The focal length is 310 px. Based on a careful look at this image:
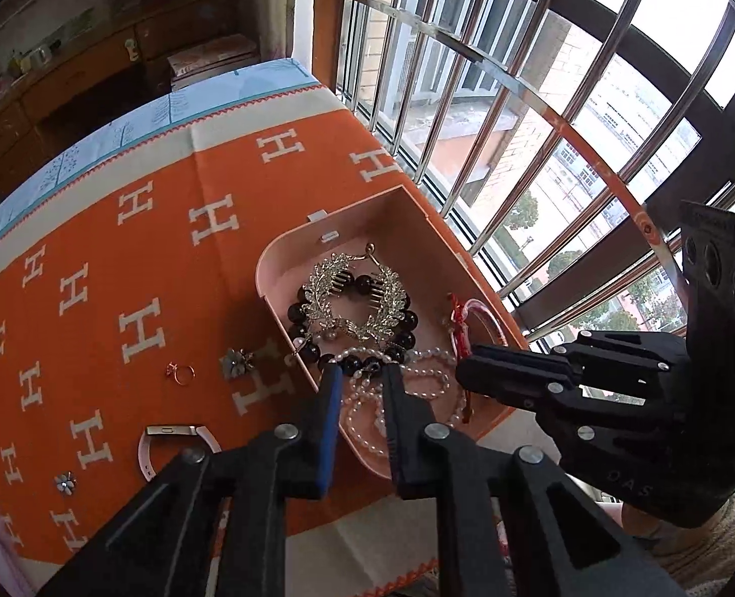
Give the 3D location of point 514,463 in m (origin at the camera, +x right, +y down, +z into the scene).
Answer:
(0.037, 0.042, 0.064)

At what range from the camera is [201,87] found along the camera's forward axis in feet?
1.15

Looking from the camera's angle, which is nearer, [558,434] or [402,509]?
[558,434]

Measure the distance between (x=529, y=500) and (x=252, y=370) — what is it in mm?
200

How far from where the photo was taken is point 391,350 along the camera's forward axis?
0.707 ft

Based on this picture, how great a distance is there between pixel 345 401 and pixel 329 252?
4.62 inches

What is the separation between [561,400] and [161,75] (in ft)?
4.18

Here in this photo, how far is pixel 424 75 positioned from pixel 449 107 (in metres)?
0.12

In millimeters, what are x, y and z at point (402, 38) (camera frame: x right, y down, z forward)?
(88, -624, 547)

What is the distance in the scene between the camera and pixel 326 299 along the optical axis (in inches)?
8.60

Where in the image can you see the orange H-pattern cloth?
[93, 253]

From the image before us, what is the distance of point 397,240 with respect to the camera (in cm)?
26.1

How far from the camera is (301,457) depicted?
0.235 feet

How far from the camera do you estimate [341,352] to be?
21.7cm

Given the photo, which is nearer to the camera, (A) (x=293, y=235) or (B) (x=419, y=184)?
(A) (x=293, y=235)

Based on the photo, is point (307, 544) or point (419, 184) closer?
point (307, 544)

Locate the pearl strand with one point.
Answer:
[412,379]

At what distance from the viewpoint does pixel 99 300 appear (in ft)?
0.68

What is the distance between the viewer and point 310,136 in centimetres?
31.3
